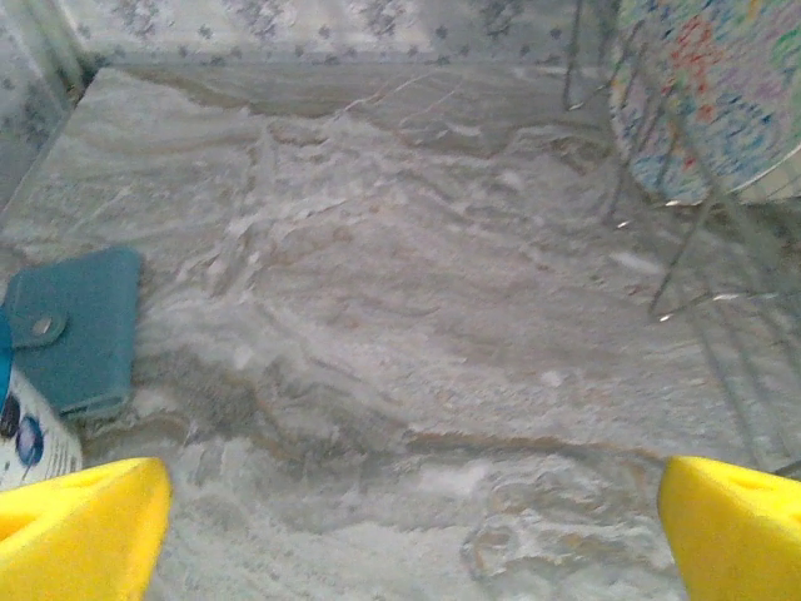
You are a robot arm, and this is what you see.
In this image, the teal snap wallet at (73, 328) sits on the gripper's left.
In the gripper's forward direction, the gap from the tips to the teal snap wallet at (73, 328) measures 16.7cm.
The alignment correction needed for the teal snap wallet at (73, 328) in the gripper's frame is 18.9cm to the left and 5.9cm down.
